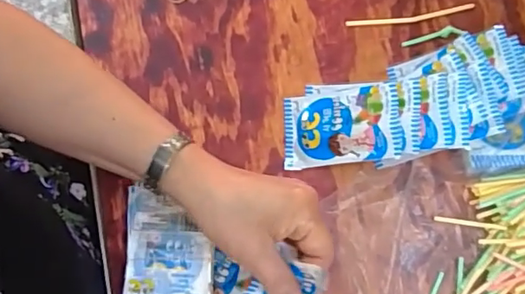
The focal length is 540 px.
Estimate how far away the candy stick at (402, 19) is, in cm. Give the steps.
Edge pixels: (346, 26), (474, 7)
Real size ≈ 12.4 cm
Size in pixels = √((474 - 346)² + (26 - 7)²) = 129 px
Depth = focal length × real size / size in pixels = 540 × 12.4 / 129 = 51.9 cm
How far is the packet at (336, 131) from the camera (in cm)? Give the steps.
Edge pixels: (283, 128), (402, 128)
Real size ≈ 10.3 cm
Size in pixels = 402 - 283 = 119 px
Depth = focal length × real size / size in pixels = 540 × 10.3 / 119 = 46.7 cm
